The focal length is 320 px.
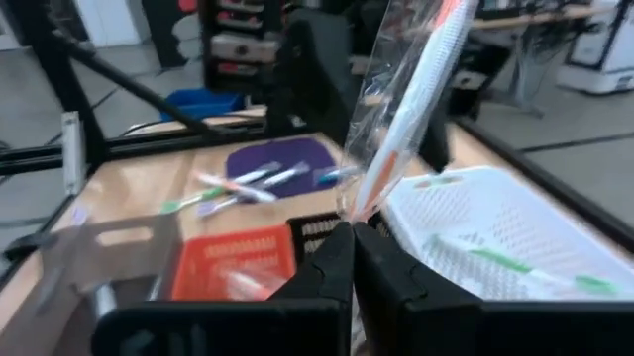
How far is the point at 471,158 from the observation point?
0.557m

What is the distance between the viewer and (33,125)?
2.980 metres

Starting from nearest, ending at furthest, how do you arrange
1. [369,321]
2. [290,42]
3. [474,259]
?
[369,321] < [290,42] < [474,259]

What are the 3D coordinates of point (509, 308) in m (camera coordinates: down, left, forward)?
(0.014, -0.020, 0.034)

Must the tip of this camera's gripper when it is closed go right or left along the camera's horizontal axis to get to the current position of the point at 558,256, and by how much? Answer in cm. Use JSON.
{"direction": "right", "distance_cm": 21.5}

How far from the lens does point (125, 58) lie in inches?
183.31

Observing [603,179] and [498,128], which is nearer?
[603,179]

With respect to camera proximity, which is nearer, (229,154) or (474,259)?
(474,259)

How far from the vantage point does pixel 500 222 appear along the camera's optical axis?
368 millimetres

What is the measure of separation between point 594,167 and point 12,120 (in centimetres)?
486.3

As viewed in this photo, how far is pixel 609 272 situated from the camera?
252 millimetres

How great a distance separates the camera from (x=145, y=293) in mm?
353

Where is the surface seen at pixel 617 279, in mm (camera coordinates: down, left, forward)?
(78, -232, 246)

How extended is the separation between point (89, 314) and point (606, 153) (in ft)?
9.222

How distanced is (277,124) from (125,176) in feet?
0.991

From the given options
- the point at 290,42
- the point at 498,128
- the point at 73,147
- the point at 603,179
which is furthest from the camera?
the point at 498,128

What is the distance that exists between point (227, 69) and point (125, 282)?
31.3 cm

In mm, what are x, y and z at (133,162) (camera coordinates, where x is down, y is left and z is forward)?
(-32, 362, 621)

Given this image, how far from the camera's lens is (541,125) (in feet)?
8.274

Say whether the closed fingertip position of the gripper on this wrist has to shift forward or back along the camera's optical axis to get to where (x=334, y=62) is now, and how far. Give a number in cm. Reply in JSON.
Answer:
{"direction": "forward", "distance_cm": 4.2}

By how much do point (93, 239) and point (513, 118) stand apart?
303.5 cm

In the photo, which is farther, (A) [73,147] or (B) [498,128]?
(B) [498,128]

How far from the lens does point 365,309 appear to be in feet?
0.280

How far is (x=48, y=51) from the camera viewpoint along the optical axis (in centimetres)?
51.3

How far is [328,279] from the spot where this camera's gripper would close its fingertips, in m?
0.045

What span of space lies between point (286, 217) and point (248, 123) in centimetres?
32.5

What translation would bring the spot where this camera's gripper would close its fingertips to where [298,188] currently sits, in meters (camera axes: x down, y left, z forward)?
(-0.004, 0.042, 0.402)
